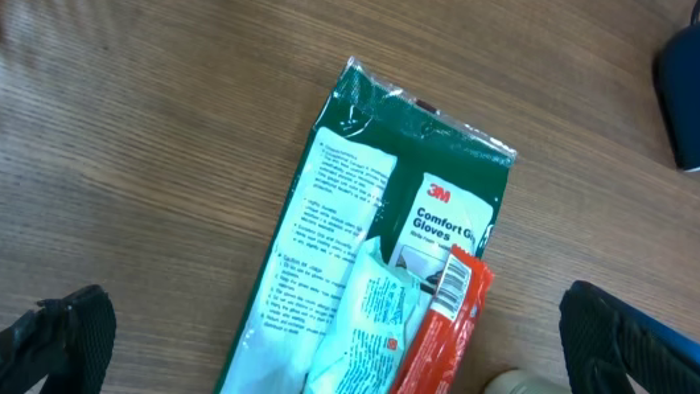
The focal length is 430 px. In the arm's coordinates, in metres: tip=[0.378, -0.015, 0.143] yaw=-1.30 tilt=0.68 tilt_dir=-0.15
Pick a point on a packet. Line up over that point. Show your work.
Packet: at (399, 180)
Going straight down, the gripper lands at: (247, 257)
Gap right in the picture ~ 0.088 m
Gap up in the picture ~ 0.046 m
Picture right, in the arm's axes = (cos(yaw), sin(yaw)) = (cos(-1.30), sin(-1.30)) = (0.267, -0.964)
Picture up, in the arm's axes = (-sin(yaw), cos(yaw)) = (0.964, 0.267)
Move = gap right * picture right + gap up * picture up = 0.088 * (0.267, -0.964) + 0.046 * (0.964, 0.267) = (0.068, -0.073) m
Goal = tip + move = (0.378, -0.015) + (0.068, -0.073) = (0.446, -0.088) m
Length of the move = sqrt(0.068**2 + (-0.073)**2) = 0.100 m
Lined up before moving (within 0.02 m)? 0.100 >= 0.02, so no
